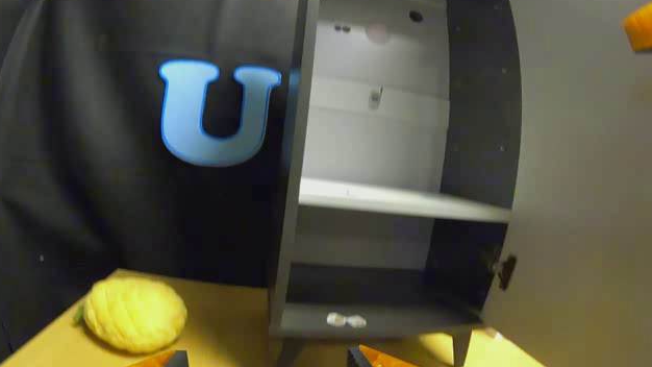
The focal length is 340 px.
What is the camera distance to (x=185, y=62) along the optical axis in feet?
2.47

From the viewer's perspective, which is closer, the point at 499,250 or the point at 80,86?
the point at 499,250

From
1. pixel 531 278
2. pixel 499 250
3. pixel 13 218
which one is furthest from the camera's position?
pixel 13 218

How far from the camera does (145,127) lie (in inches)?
29.04

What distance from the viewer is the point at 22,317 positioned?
618 mm

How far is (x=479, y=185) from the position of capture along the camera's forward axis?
58.4cm

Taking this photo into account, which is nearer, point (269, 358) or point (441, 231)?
point (269, 358)

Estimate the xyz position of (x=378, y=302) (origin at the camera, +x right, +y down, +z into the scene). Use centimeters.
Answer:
(9.8, 23.0, 53.8)

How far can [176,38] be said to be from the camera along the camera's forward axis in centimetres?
74.1

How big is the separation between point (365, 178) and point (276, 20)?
558mm

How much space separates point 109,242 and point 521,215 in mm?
920

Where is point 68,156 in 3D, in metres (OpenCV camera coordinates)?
(-0.661, -0.088, 0.674)

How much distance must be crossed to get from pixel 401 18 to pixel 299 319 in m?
0.75

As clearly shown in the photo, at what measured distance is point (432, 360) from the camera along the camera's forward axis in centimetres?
53.2

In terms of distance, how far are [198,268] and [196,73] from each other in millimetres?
583

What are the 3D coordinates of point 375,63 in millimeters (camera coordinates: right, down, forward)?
(118, -300, 692)

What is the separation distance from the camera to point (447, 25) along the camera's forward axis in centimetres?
72.5

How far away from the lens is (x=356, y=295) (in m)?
0.56

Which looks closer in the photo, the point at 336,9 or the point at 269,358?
the point at 269,358

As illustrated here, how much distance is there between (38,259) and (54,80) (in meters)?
0.58

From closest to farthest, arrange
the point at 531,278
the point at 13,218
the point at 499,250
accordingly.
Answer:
the point at 531,278 < the point at 499,250 < the point at 13,218

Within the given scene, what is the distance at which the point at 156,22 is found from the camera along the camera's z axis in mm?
719

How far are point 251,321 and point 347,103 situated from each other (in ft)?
1.83
